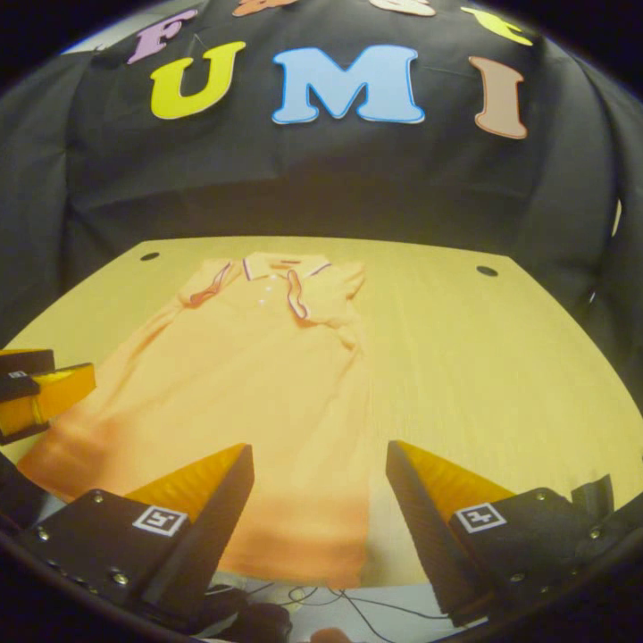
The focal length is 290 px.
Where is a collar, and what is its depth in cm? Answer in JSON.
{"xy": [264, 264], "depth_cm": 55.5}
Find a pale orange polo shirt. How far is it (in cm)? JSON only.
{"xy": [240, 367], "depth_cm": 33.2}
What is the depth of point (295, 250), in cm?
64.5
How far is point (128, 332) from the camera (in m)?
0.378
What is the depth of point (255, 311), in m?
0.430
